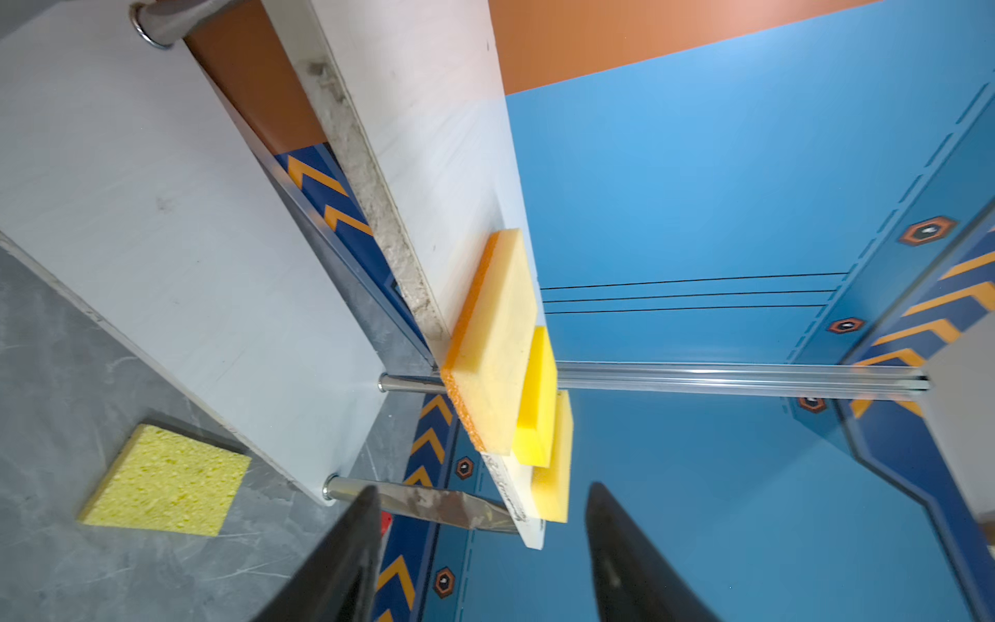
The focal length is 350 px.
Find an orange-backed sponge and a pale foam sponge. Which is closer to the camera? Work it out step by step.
Orange-backed sponge: pixel (485, 366), depth ≈ 16.7 cm
Pale foam sponge: pixel (171, 482), depth ≈ 33.9 cm
Comparison: 16.7 < 33.9
Closer: orange-backed sponge
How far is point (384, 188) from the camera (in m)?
0.130
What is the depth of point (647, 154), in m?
0.405
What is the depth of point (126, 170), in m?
0.277
